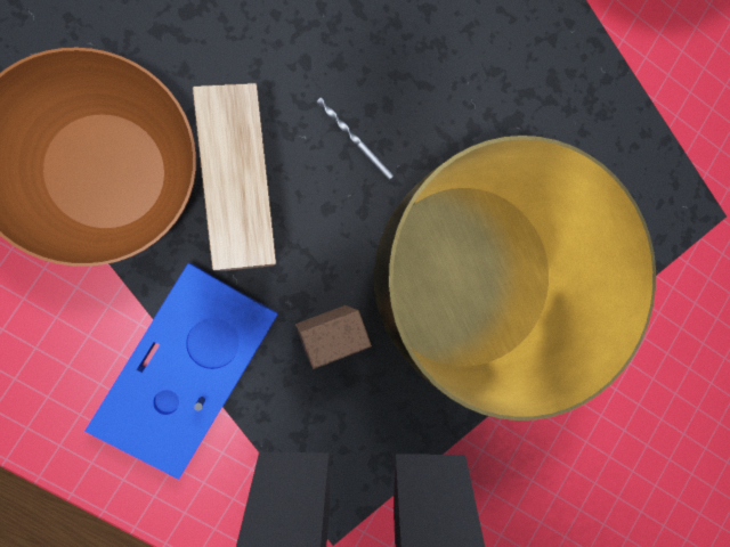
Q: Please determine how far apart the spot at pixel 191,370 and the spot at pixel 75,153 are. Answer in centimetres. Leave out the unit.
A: 15.5
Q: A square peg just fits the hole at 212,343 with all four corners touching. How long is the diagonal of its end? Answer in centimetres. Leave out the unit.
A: 3.2
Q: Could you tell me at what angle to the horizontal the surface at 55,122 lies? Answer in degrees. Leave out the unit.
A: 48
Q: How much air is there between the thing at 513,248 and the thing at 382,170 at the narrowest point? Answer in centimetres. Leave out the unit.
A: 2.1
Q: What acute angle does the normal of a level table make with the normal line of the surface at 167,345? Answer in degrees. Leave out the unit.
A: 0
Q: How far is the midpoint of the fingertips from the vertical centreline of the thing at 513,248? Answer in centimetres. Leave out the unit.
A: 12.7
